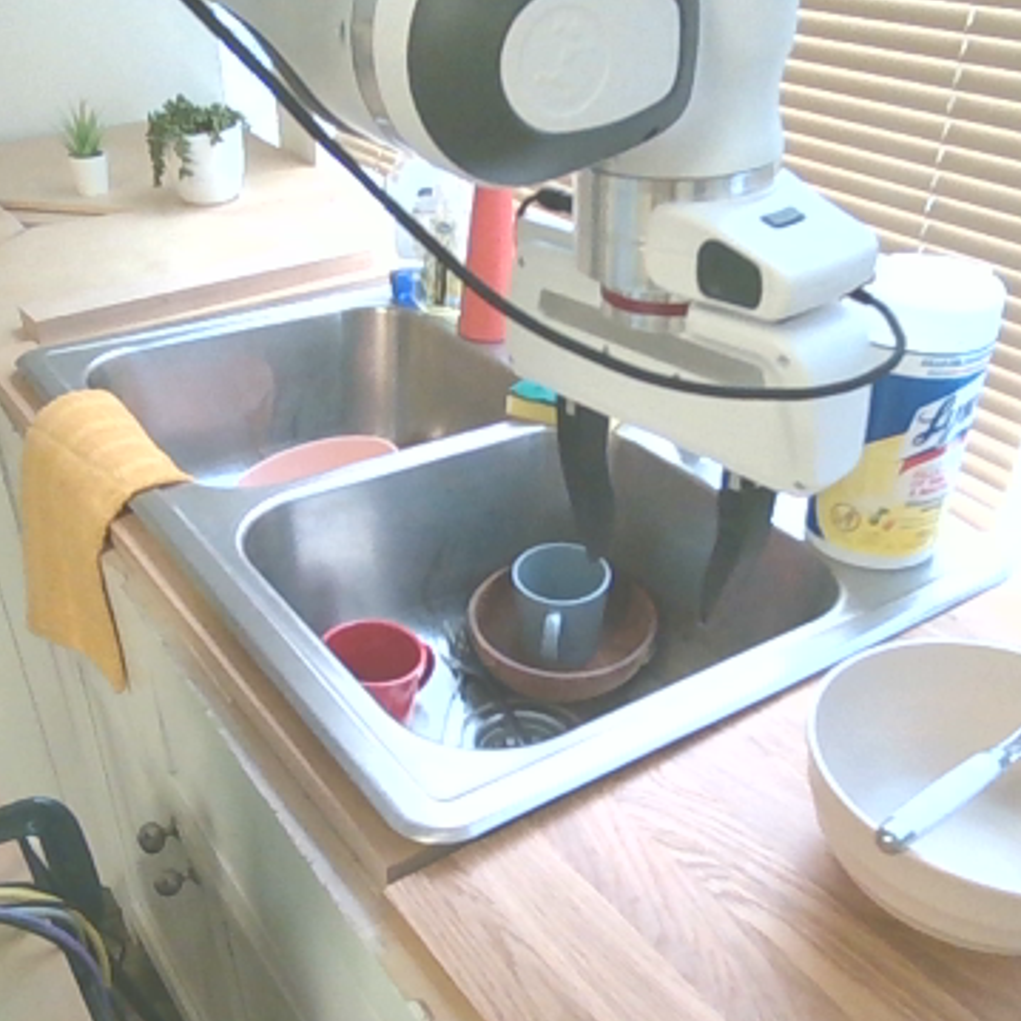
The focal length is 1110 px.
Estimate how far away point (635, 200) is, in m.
0.44
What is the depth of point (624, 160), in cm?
43.5
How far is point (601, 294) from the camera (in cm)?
51.2
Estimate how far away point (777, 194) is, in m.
0.45
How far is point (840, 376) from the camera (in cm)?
43.7
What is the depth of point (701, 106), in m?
0.41
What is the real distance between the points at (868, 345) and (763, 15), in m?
0.13
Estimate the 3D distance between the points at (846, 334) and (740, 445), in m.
0.07
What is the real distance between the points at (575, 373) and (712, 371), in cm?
8.9
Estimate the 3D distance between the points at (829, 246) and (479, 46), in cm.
15.6
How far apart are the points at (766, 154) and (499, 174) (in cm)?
11.6
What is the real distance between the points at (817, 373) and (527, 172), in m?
0.14
